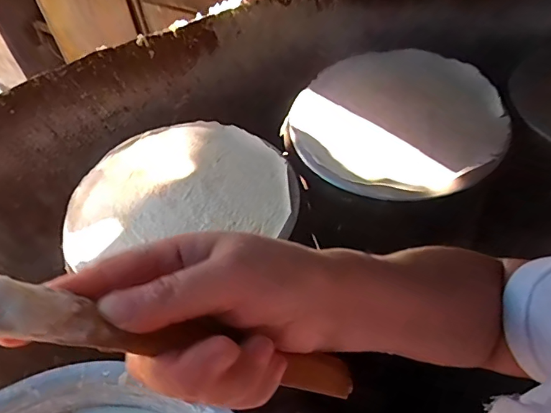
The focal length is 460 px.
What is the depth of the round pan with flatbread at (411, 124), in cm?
83.7
